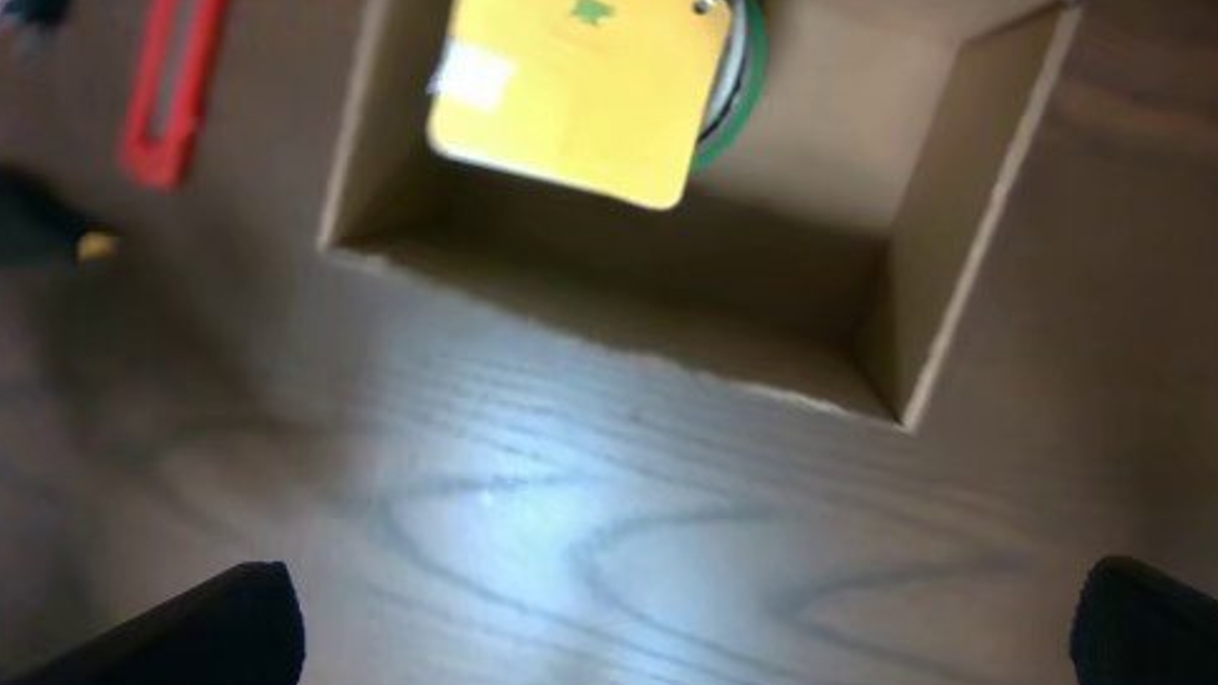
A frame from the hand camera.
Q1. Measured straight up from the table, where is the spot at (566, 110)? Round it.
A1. around 4 in

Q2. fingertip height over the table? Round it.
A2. around 10 in

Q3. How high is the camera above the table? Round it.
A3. around 13 in

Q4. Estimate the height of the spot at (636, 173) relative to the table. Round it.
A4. around 4 in

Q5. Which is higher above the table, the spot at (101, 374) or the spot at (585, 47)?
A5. the spot at (585, 47)

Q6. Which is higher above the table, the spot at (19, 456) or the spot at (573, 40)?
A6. the spot at (573, 40)

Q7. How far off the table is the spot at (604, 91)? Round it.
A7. around 4 in

